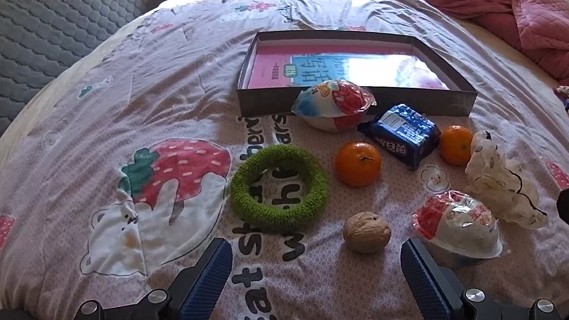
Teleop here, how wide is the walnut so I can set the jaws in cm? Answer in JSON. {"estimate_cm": 3.2}
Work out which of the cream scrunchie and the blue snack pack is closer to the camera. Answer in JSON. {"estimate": "cream scrunchie"}
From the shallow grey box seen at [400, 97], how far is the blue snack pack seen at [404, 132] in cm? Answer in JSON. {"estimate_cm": 6.7}
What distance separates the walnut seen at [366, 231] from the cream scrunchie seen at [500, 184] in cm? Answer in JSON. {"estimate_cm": 12.1}
